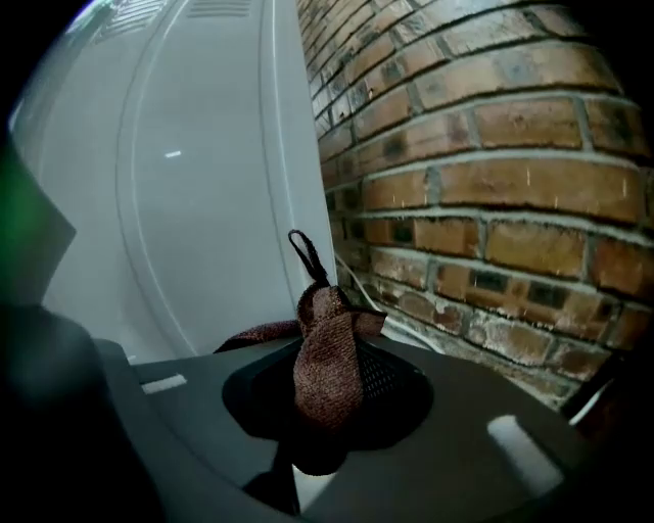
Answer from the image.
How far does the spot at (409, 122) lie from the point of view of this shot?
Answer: ~0.148 meters
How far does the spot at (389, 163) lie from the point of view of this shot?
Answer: ~0.197 meters
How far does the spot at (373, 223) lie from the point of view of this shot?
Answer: ~0.257 meters
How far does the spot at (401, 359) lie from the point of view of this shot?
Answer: ~0.060 meters
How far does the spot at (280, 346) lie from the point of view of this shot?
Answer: ~0.075 meters
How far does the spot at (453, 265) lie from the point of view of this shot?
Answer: ~0.161 meters
